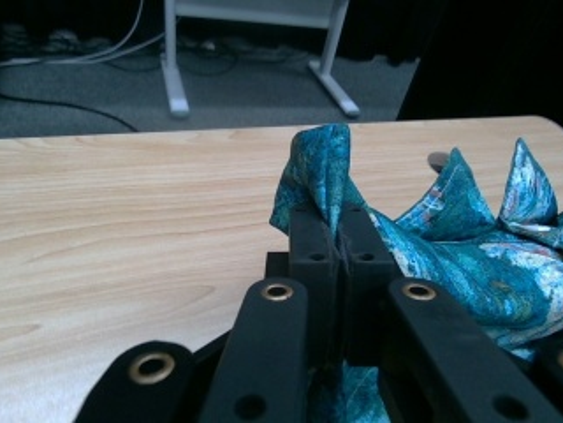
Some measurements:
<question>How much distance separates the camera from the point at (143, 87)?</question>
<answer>About 5.1 ft.</answer>
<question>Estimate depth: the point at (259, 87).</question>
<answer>Approximately 5.7 ft.</answer>
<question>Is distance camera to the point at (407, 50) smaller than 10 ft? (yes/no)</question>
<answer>Yes</answer>
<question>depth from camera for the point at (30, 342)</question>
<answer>About 0.7 ft.</answer>
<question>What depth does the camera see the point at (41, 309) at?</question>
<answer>It's 0.7 ft away.</answer>
